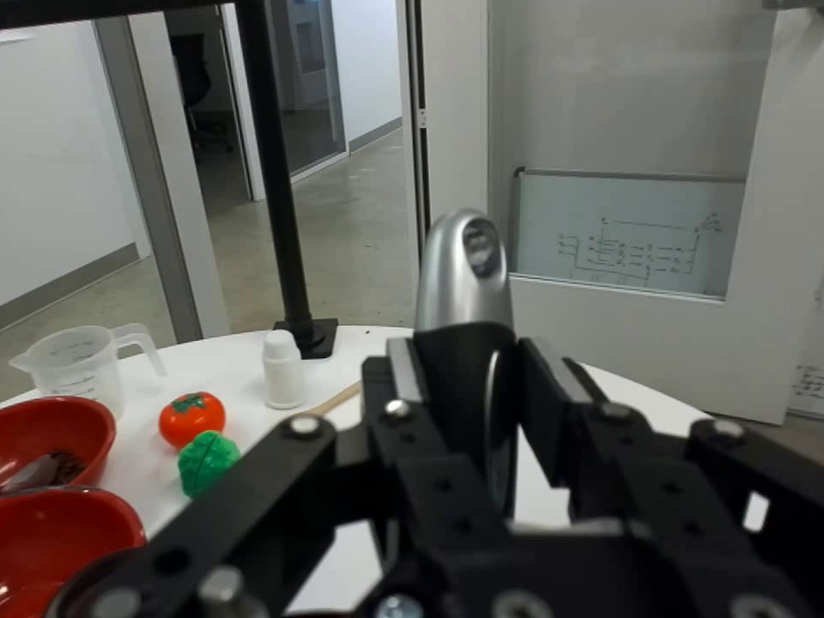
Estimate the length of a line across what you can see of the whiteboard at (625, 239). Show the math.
Real size ≈ 32.4 cm
Edges: (622, 286), (630, 174)
Apparent size = √((630 − 622)² + (286 − 174)²) = 112 px
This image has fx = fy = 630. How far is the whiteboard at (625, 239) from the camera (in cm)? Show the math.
Distance = focal length × real size / apparent size = 630 × 32.4 / 112 = 182.2 cm
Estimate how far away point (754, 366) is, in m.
1.67
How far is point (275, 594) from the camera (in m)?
0.10
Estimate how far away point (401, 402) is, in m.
0.13
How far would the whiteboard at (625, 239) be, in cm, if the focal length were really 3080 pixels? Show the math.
Distance = focal length × real size / apparent size = 3080 × 32.4 / 112 = 891.0 cm
